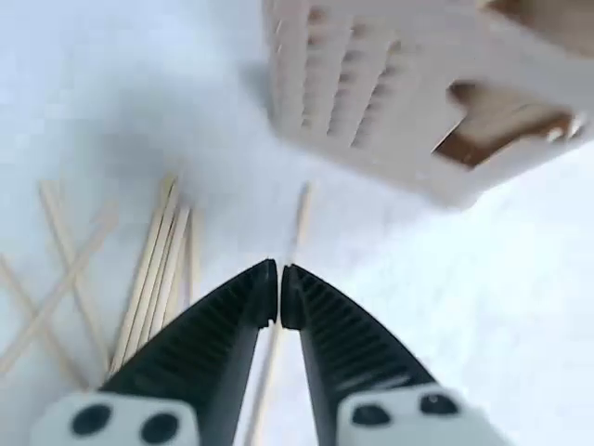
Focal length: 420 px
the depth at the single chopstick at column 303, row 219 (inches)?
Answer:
10.5 inches
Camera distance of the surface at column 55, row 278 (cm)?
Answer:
25.9 centimeters
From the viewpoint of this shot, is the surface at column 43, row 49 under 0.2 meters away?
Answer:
Nope
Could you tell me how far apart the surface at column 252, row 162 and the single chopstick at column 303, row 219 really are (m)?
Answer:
0.051 meters
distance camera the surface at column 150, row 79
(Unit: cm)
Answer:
29.9 centimeters
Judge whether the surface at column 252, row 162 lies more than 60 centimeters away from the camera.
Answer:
Nope
